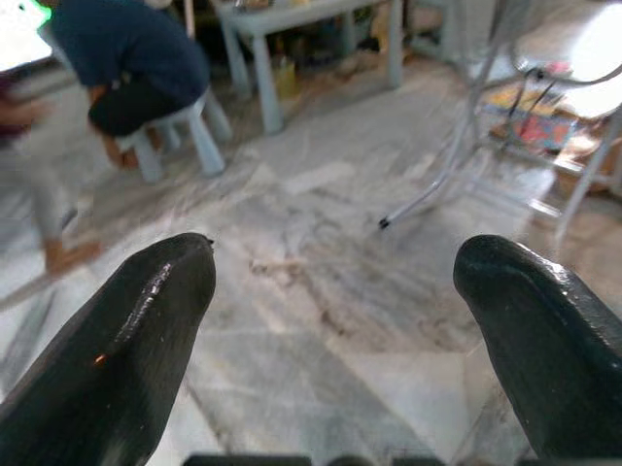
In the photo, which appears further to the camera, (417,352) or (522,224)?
(522,224)

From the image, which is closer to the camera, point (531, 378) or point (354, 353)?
point (531, 378)

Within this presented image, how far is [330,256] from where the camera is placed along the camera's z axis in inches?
45.95

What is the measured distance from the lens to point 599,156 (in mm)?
890

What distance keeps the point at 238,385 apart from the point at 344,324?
0.290 metres

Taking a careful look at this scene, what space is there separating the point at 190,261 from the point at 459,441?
0.865 meters

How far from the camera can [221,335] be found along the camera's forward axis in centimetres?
101.7

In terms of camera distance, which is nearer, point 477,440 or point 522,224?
point 477,440

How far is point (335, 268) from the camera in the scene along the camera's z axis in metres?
1.132

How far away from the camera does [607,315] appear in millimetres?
65

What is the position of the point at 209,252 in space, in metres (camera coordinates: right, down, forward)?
(-0.026, 0.005, 0.100)

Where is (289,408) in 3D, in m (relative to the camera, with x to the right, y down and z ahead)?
(-0.055, 0.383, 0.863)

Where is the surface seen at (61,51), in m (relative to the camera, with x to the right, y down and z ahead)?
(-0.783, -0.560, 1.223)

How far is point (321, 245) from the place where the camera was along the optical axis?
1207 mm

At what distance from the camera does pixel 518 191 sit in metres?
1.267

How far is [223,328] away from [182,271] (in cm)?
100.6

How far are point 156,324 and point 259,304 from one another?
1.029 metres

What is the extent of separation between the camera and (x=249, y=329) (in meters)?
1.019

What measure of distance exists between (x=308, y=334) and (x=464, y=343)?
367 millimetres

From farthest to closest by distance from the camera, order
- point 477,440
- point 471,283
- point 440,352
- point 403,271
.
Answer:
point 403,271, point 440,352, point 477,440, point 471,283

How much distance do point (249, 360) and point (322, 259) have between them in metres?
0.357

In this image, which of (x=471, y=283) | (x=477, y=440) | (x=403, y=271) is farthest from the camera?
(x=403, y=271)

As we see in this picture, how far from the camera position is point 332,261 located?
45.38 inches
